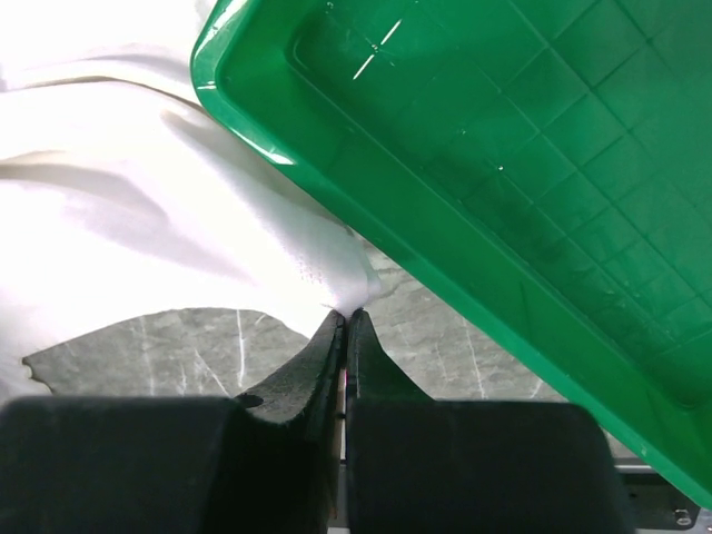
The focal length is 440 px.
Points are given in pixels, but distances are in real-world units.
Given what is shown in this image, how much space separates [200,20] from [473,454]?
0.228 meters

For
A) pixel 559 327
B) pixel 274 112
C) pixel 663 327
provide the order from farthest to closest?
pixel 663 327 > pixel 559 327 > pixel 274 112

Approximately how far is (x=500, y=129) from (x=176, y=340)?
0.274m

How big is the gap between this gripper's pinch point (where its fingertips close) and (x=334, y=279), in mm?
15

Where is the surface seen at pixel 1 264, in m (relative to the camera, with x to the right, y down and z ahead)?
(-0.241, 0.000, 0.287)

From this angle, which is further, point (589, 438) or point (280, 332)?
point (280, 332)

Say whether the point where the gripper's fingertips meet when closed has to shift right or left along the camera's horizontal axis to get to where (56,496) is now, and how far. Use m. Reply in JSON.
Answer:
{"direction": "left", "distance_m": 0.016}

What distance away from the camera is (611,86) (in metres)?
0.191

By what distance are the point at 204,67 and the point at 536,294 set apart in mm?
194

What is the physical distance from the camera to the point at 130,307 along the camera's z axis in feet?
1.026

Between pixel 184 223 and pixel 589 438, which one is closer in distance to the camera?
pixel 589 438

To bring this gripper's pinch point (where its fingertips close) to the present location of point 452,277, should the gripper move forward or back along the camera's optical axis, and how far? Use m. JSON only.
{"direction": "forward", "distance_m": 0.041}

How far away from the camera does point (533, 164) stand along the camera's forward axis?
21.4 cm

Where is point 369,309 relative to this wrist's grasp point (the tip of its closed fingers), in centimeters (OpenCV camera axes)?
(0.8, 1.1, 14.0)

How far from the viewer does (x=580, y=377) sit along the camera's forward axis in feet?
0.716

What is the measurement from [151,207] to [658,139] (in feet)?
0.845

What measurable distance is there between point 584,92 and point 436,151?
0.230 feet

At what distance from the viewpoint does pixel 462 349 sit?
29.7 centimetres

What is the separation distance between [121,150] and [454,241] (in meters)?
0.175

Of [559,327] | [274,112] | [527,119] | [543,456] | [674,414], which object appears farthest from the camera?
[674,414]

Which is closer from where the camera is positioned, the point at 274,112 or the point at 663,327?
the point at 274,112

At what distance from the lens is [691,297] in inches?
9.63

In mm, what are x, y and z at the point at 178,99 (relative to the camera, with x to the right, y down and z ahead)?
(-90, -80, 209)

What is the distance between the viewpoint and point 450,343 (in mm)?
295

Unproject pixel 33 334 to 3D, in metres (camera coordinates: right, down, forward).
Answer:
(-0.267, 0.056, 0.349)

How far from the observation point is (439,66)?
19.7 centimetres

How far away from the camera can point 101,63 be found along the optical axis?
0.211 m
